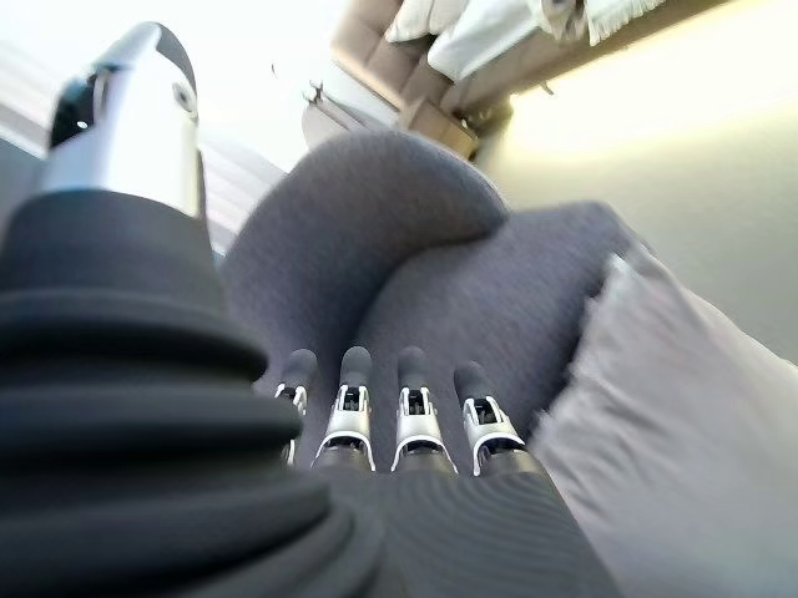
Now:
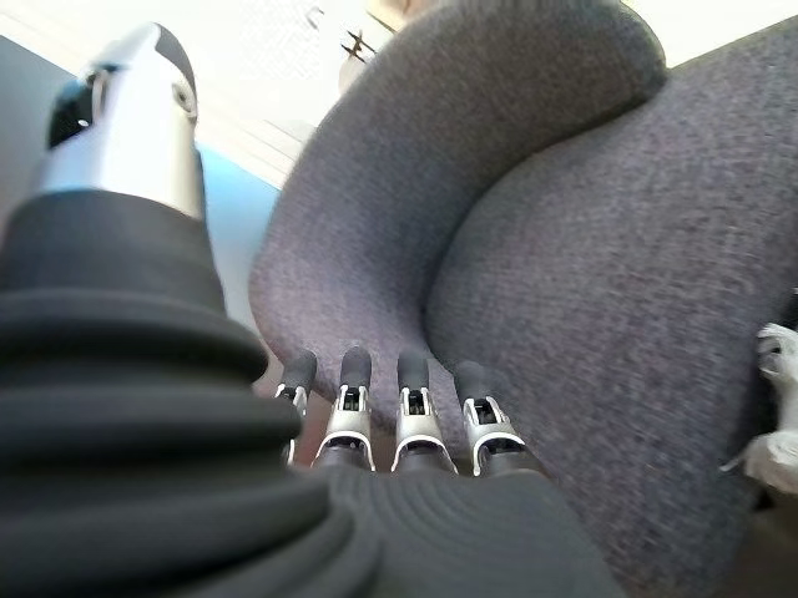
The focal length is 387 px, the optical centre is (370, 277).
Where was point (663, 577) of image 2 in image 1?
out of view
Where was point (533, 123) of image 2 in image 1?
[423, 230]
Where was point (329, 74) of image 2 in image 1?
[291, 122]
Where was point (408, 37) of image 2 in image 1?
[327, 151]
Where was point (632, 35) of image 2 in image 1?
[476, 193]
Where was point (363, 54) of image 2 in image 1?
[323, 106]
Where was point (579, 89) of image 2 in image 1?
[447, 216]
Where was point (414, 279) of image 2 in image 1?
[333, 340]
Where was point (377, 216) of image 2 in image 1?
[304, 284]
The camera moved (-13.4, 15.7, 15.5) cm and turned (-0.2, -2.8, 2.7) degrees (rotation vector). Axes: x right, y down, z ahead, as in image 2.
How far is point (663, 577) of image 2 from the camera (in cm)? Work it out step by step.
In image 1: out of view, so can't triangulate
Depth ≈ 33.5 cm
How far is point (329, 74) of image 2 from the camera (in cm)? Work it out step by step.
In image 1: (291, 122)
Lens distortion: small
Without the rotation = (291, 122) rotated by (0.2, 2.8, -2.7) degrees = (303, 125)
Parallax in y = 125 − 74 = 51 px
Pixels from centre = 125 − 277 = -152 px
Depth = (focal length × move down − pixels from centre × move ahead) / parallax = (387 × 15.7 − (-152) × 15.5) / 51 = (6075.9 − (-2356)) / 51 = 8431.9 / 51 = 165.3 cm
